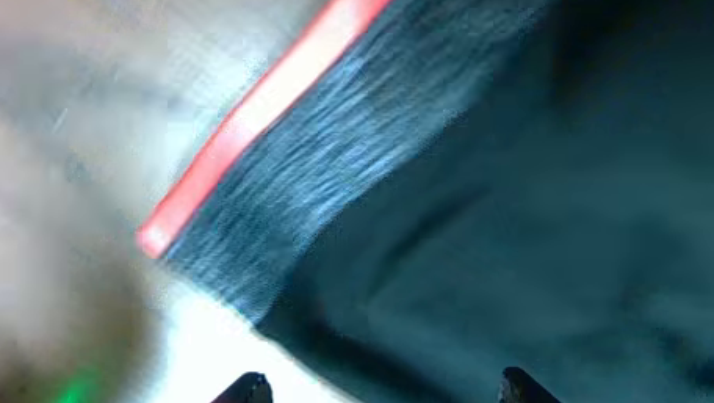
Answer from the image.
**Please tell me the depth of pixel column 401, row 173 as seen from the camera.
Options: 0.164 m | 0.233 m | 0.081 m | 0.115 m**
0.164 m

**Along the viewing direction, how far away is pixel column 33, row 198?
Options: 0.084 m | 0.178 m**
0.178 m

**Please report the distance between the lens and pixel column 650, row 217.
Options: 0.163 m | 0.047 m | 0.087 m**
0.163 m

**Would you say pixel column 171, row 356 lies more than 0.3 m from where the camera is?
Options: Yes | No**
No

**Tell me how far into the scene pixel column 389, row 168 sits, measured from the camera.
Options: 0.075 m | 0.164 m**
0.164 m

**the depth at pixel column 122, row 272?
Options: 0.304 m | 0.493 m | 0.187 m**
0.187 m

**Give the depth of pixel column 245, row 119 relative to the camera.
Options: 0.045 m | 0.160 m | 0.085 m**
0.160 m

